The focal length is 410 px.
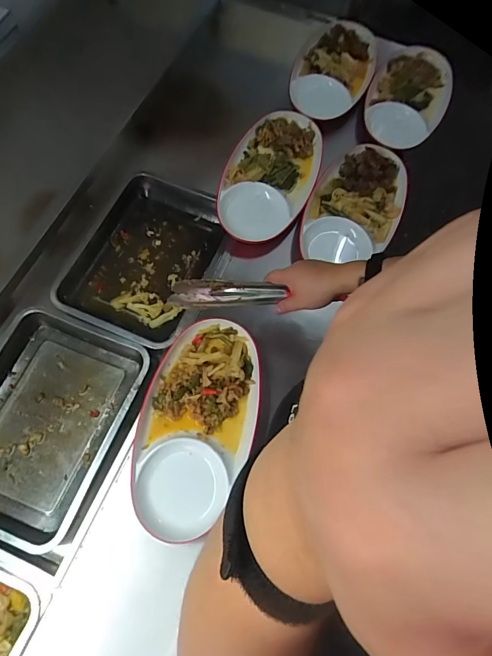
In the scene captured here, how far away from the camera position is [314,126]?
0.915 meters

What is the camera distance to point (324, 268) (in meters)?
0.605

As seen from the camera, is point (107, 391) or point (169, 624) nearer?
point (169, 624)

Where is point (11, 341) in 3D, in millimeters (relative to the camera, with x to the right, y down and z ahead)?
(-435, 26, 758)

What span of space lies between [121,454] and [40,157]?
980 millimetres

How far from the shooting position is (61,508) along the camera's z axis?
664 mm

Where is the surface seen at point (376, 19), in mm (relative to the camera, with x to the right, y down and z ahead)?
(360, -850, 1129)

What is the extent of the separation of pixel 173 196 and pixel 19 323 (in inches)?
15.92

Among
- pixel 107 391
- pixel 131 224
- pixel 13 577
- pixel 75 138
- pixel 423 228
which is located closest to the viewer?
pixel 13 577

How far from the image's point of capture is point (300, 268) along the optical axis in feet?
2.060

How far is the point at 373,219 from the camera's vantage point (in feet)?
2.710

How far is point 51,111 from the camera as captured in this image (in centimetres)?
108.4

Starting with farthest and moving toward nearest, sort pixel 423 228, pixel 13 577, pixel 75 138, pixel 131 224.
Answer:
1. pixel 75 138
2. pixel 423 228
3. pixel 131 224
4. pixel 13 577

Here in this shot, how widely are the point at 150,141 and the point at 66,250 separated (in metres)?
0.384

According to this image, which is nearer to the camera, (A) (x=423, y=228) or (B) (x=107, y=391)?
(B) (x=107, y=391)

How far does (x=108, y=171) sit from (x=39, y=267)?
401 millimetres

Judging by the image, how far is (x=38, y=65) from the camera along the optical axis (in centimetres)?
95.7

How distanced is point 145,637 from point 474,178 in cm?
114.7

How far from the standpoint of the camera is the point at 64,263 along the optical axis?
0.830 meters

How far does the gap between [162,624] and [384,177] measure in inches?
35.38

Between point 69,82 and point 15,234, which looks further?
point 69,82

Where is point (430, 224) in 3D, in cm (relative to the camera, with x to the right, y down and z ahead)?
(45.7, -25.7, 101.4)

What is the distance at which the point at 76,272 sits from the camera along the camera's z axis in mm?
811
